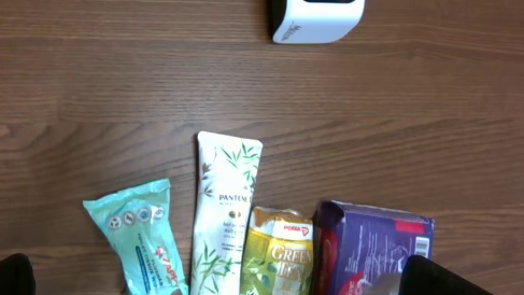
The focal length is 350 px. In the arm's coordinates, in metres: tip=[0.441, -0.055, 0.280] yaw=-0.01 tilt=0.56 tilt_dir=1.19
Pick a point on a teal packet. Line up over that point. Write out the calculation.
Teal packet: at (129, 213)
Spot straight below the gripper: (150, 198)
Error right in the image: about -0.020 m
Error up in the image: about -0.014 m
Image right, in the arm's axes = (cos(yaw), sin(yaw)) = (cos(-0.01), sin(-0.01)) = (1.000, -0.010)
Image up, in the arm's axes = (-sin(yaw), cos(yaw)) = (0.010, 1.000)
Move = error right * image right + error up * image up = -0.020 * (1.000, -0.010) + (-0.014) * (0.010, 1.000) = (-0.020, -0.014) m
Target = tip + move = (0.441, -0.055) + (-0.020, -0.014) = (0.421, -0.069) m
Distance to move = sqrt((-0.020)^2 + (-0.014)^2) = 0.024 m
Lined up before the move (within 0.02 m)? 0.024 >= 0.02, so no
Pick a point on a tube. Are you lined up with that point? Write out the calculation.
Tube: at (227, 153)
Spot straight below the gripper: (150, 198)
Error right in the image: about 0.080 m
Error up in the image: about 0.048 m
Image right, in the arm's axes = (cos(yaw), sin(yaw)) = (cos(-0.01), sin(-0.01)) = (1.000, -0.010)
Image up, in the arm's axes = (-sin(yaw), cos(yaw)) = (0.010, 1.000)
Move = error right * image right + error up * image up = 0.080 * (1.000, -0.010) + 0.048 * (0.010, 1.000) = (0.080, 0.047) m
Target = tip + move = (0.441, -0.055) + (0.080, 0.047) = (0.521, -0.008) m
Distance to move = sqrt(0.080^2 + 0.047^2) = 0.093 m
Lined up (within 0.02 m)? 0.093 >= 0.02, so no
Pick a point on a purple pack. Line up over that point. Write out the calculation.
Purple pack: at (368, 237)
Spot straight below the gripper: (150, 198)
Error right in the image: about 0.224 m
Error up in the image: about -0.039 m
Image right, in the arm's axes = (cos(yaw), sin(yaw)) = (cos(-0.01), sin(-0.01)) = (1.000, -0.010)
Image up, in the arm's axes = (-sin(yaw), cos(yaw)) = (0.010, 1.000)
Move = error right * image right + error up * image up = 0.224 * (1.000, -0.010) + (-0.039) * (0.010, 1.000) = (0.224, -0.041) m
Target = tip + move = (0.441, -0.055) + (0.224, -0.041) = (0.665, -0.096) m
Distance to move = sqrt(0.224^2 + (-0.041)^2) = 0.228 m
Lined up before the move (within 0.02 m)? 0.228 >= 0.02, so no
